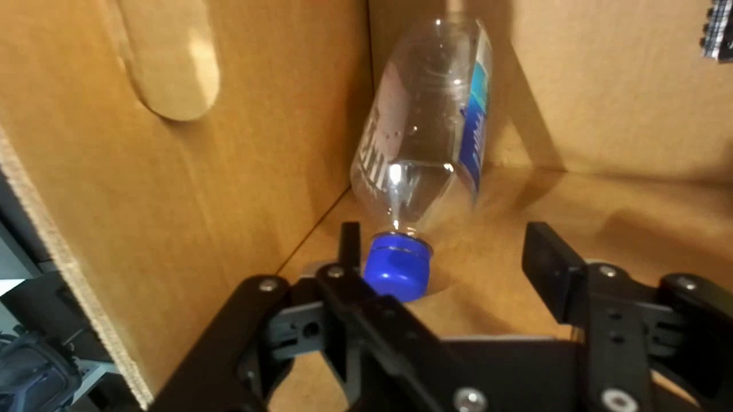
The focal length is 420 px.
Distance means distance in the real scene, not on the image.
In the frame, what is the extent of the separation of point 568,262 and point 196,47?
0.444 ft

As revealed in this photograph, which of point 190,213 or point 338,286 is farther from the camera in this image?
point 190,213

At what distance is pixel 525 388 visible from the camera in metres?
0.083

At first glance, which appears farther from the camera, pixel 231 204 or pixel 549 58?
pixel 549 58

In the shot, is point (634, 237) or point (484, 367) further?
point (634, 237)

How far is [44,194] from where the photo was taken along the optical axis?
10.8 cm

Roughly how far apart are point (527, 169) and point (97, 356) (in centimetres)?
345.0

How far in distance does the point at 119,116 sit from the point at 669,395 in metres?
0.152

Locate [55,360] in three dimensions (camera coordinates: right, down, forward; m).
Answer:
(-1.605, 0.788, 2.147)

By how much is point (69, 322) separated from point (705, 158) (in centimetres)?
330.4

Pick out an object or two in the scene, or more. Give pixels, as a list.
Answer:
- clear water bottle (423, 126)

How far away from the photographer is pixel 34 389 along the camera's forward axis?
204.3cm

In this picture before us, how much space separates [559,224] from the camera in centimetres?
24.7

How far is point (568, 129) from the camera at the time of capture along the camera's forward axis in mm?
300

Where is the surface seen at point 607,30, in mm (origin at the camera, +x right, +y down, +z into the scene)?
(149, -111, 263)

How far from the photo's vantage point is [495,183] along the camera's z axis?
0.299 metres

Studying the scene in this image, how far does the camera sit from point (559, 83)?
11.34 inches

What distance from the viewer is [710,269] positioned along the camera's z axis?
20.4 cm
